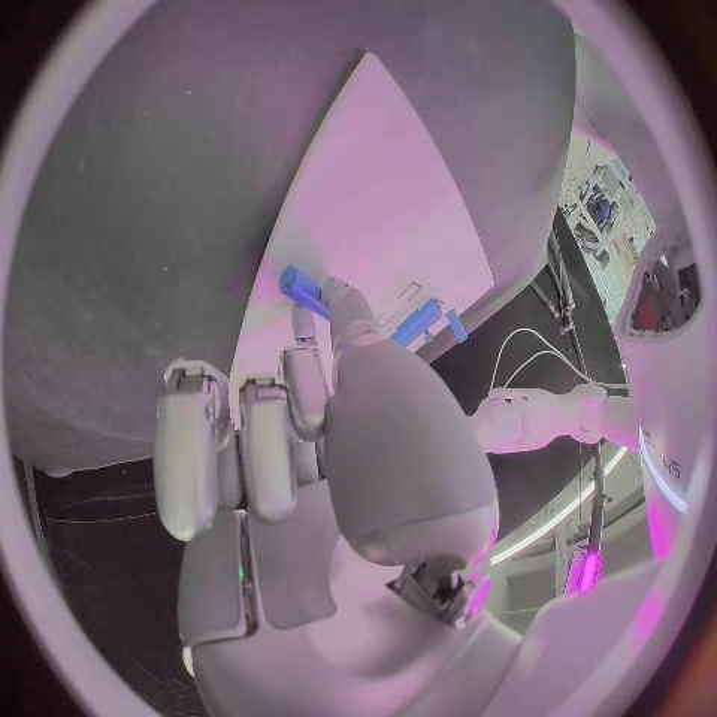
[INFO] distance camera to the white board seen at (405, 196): 9.9 centimetres
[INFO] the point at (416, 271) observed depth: 16.7 centimetres
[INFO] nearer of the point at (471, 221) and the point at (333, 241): the point at (333, 241)
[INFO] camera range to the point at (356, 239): 11.1 centimetres
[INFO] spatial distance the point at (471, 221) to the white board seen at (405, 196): 8.8 centimetres
